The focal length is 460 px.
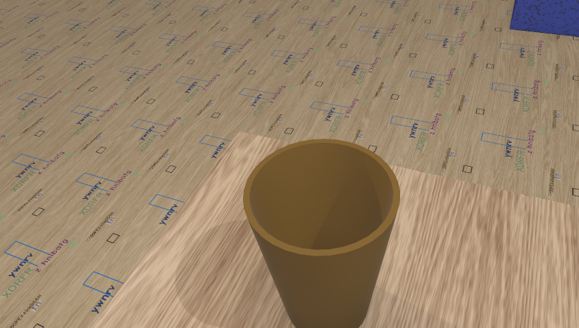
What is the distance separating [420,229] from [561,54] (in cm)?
172.5

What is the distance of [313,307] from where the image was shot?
0.225 meters

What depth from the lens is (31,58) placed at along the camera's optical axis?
2.024 m

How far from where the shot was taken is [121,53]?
1.985 meters

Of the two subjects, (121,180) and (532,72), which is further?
(532,72)

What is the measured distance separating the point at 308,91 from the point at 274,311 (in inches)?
56.44

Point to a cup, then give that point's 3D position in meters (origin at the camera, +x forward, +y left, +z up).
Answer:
(323, 215), at (0.262, -0.019, -0.030)

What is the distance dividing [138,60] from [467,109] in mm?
1322

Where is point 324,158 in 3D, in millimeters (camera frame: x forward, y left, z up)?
(237, -18, 3)

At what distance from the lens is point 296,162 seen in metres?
0.236

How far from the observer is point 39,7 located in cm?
241.5

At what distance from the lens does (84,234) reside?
1269 mm

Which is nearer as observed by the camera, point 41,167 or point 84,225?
point 84,225

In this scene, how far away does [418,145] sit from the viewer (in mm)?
1409

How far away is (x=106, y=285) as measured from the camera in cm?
114.4

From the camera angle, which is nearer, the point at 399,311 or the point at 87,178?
the point at 399,311

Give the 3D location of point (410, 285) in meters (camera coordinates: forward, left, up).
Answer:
(0.279, -0.074, -0.075)

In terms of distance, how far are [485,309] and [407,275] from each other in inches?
1.85
